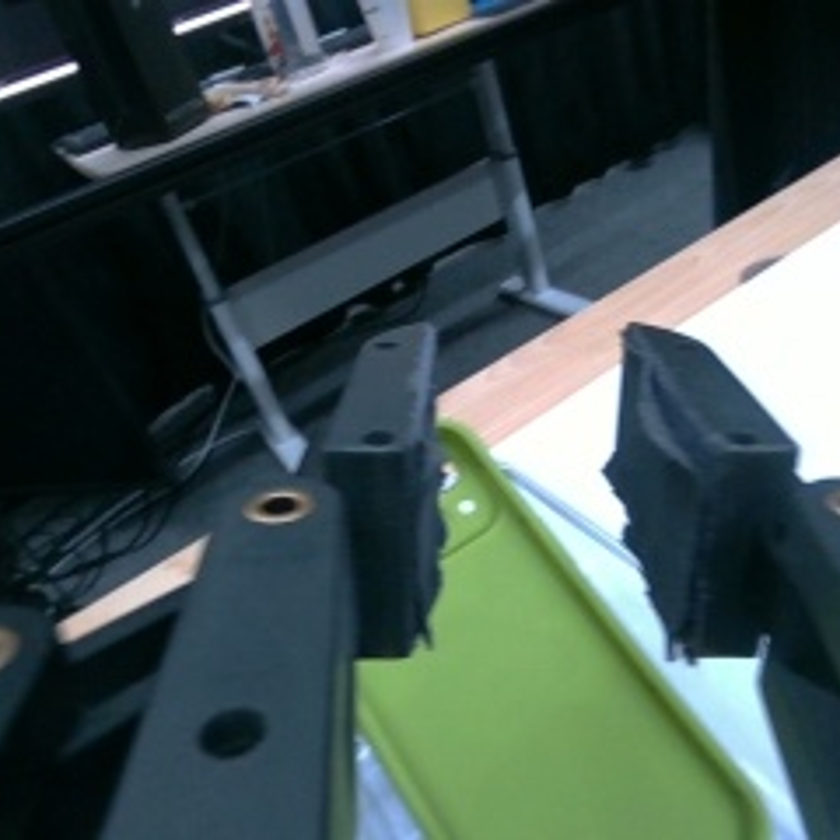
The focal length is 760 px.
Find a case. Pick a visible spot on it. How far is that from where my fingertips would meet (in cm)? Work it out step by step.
Where the fingertips would meet: at (548, 464), depth: about 11.2 cm
Case: at (544, 701), depth: about 20.3 cm
Ahead = object depth - fingertip depth = 20.3 - 11.2 = 9.1 cm
Right of the fingertips: about 0.8 cm
Down from the fingertips: about 6.9 cm
Distance = sqrt(ahead^2 + right^2 + down^2) = sqrt(9.1^2 + 0.8^2 + 6.9^2) = 11.4 cm
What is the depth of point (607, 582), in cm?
28.7
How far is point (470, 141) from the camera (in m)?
1.92
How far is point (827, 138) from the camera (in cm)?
134.9
